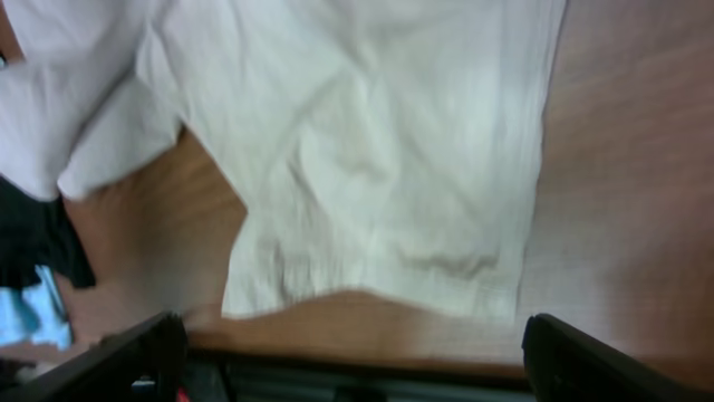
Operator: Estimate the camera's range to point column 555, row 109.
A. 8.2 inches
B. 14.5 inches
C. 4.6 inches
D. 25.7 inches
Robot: A.
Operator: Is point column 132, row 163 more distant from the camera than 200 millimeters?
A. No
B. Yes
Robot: B.
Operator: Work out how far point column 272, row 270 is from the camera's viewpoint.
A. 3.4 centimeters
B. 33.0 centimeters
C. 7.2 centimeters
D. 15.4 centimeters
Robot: B.
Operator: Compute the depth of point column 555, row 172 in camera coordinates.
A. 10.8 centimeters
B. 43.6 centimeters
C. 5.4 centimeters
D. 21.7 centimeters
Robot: D.
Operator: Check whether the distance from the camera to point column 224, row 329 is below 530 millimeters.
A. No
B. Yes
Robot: B.
